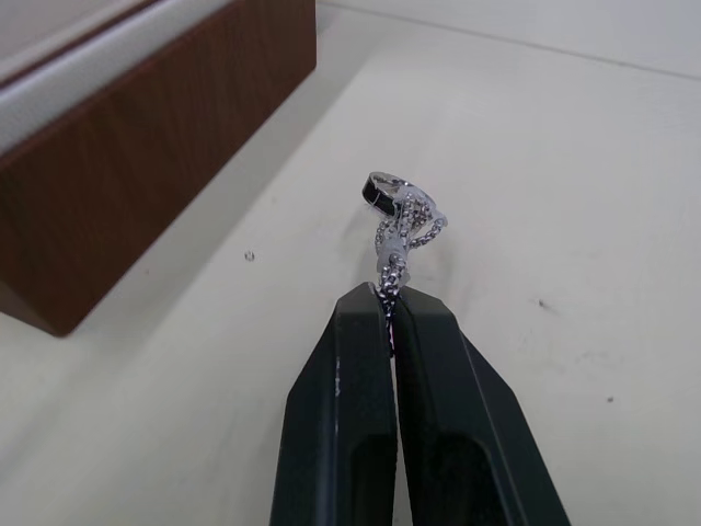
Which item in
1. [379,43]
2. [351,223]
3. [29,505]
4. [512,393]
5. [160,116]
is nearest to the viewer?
[512,393]

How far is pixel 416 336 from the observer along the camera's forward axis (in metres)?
0.073

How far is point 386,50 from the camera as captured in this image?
0.228 meters

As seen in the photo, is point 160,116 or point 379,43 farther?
point 379,43

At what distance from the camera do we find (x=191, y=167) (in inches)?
5.78

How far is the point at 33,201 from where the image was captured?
0.098m

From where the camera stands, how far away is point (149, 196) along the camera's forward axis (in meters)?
0.133

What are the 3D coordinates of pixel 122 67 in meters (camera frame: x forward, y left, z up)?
(0.113, 0.061, 0.052)

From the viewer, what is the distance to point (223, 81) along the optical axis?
149 millimetres

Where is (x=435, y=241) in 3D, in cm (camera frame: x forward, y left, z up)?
(14.1, -2.8, 0.7)

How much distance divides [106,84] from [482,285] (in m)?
0.118

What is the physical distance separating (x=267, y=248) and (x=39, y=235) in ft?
0.200

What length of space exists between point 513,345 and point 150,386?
3.82 inches

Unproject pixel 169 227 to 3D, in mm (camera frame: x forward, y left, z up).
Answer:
(145, 62, 12)

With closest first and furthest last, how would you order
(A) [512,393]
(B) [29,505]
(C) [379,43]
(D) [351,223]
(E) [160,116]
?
(A) [512,393]
(B) [29,505]
(E) [160,116]
(D) [351,223]
(C) [379,43]

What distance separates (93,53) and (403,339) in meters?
0.103

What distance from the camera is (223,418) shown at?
0.104 metres

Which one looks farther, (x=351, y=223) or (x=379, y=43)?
(x=379, y=43)

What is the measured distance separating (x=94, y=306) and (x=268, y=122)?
0.104 meters

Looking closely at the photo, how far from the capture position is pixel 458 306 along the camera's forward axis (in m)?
0.125

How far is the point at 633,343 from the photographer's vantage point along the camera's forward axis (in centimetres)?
12.0

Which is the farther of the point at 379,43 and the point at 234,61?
the point at 379,43

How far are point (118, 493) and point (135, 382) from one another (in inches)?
1.02
